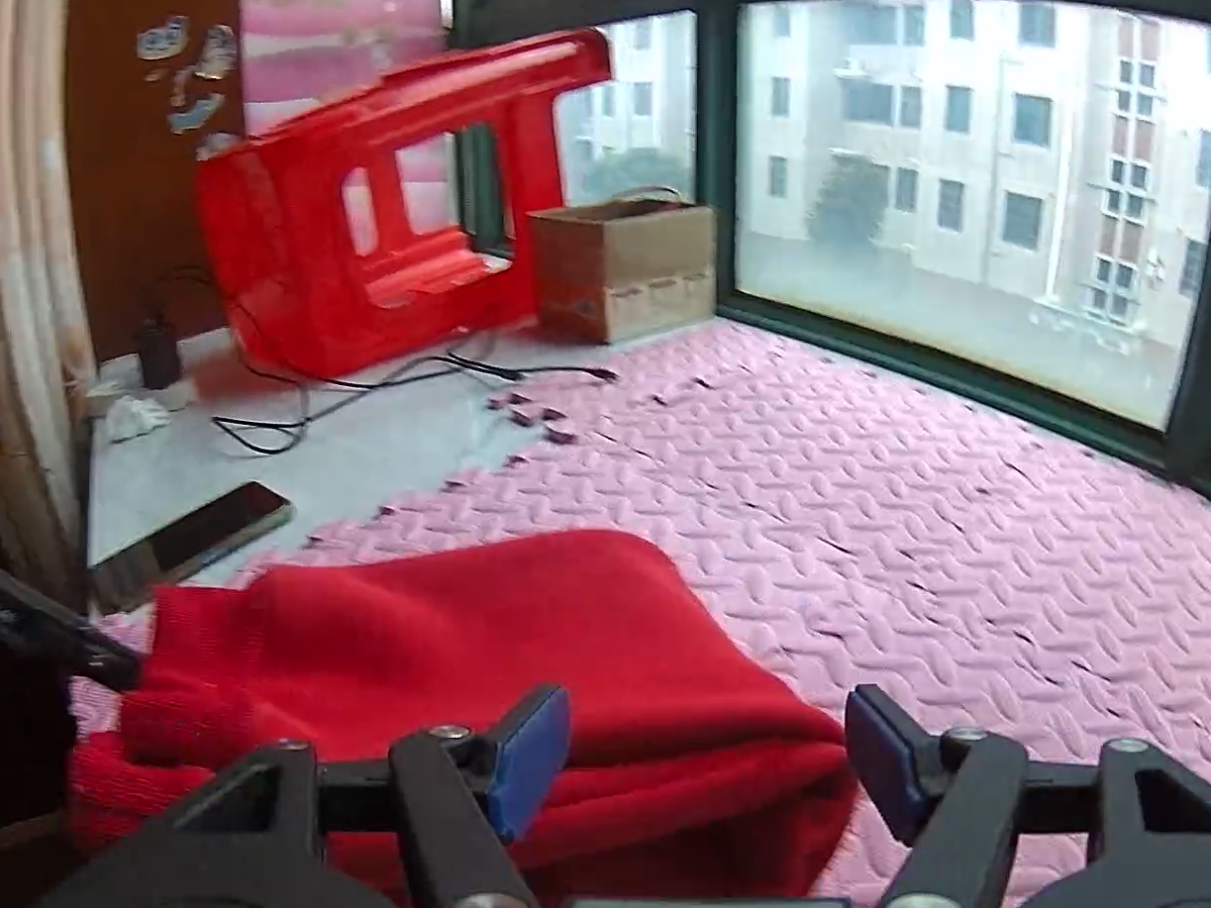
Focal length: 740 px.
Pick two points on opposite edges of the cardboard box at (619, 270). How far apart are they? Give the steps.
True span ≈ 21.6 cm
Opposite edges: (536, 278), (715, 262)
Span in the image = √((715 - 536)² + (278 - 262)²) = 180 px
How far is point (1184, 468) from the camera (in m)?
0.535
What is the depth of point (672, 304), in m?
0.844
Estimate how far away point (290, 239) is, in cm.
61.2
